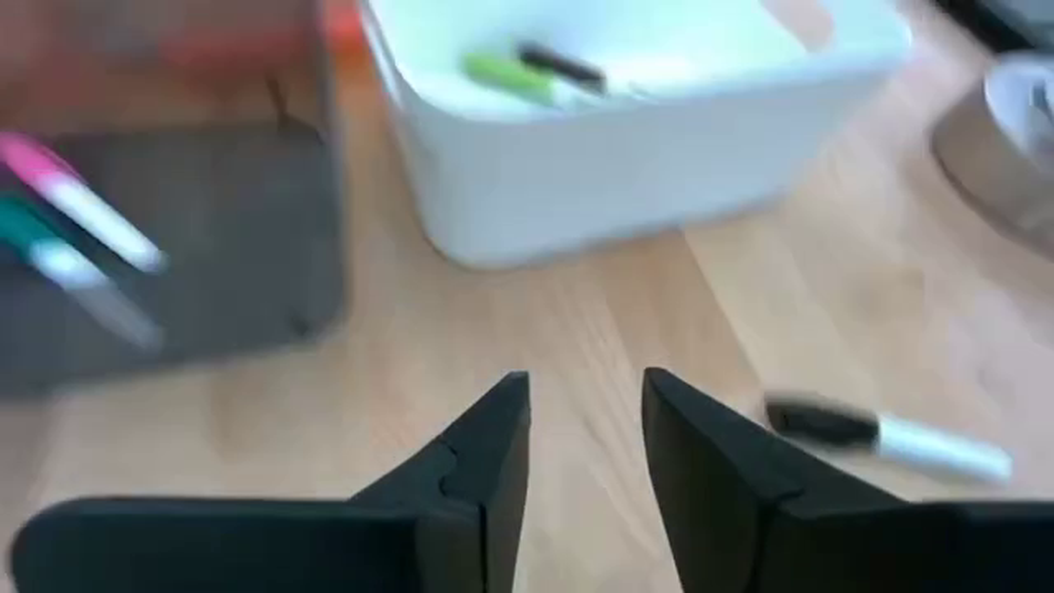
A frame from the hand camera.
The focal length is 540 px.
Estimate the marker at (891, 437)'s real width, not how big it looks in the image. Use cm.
Maybe 1.6 cm.
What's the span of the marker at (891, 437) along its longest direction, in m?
About 0.089 m, I think.
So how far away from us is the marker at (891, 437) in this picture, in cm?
18.9 cm, roughly.
